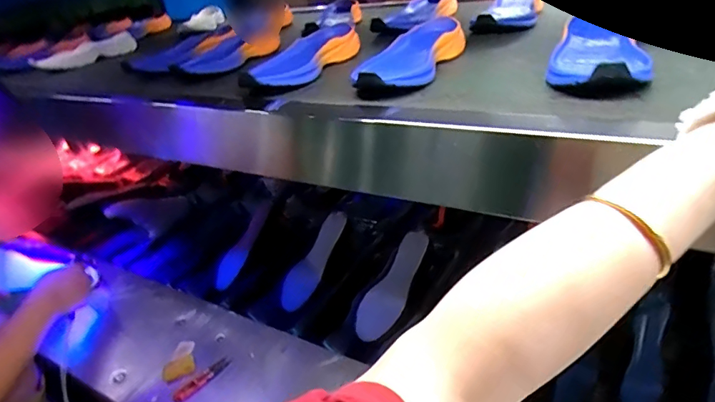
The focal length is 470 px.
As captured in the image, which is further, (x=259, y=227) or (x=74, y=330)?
(x=259, y=227)

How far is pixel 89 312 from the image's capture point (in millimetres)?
1032

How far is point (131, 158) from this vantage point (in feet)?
6.146

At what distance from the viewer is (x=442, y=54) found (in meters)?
0.680

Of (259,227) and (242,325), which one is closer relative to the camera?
(242,325)

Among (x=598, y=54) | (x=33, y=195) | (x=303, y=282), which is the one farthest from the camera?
(x=33, y=195)

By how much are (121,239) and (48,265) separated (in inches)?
12.94

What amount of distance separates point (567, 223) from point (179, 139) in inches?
36.88

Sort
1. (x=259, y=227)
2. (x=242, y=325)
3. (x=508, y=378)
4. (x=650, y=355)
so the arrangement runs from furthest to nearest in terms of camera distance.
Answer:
(x=259, y=227) > (x=242, y=325) > (x=650, y=355) > (x=508, y=378)

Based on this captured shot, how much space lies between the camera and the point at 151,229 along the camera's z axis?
140.6cm

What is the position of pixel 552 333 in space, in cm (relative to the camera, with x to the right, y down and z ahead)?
(10.2, 6.9, 24.8)

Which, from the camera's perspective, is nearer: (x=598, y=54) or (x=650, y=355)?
(x=598, y=54)

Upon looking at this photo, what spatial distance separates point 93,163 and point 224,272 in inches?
50.67

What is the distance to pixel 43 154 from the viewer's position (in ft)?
4.934

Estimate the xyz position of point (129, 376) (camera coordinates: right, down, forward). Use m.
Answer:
(-0.421, 0.325, 0.875)

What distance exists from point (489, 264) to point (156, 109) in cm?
84.2

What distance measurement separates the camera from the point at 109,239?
1.329 metres

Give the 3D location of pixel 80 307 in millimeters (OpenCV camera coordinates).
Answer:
(-581, 222, 991)

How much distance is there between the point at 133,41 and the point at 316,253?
0.813 m

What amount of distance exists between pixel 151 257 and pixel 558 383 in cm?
101.1

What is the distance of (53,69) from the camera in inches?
47.75

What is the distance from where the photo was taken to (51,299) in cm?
87.7

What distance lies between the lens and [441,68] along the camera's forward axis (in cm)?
66.9
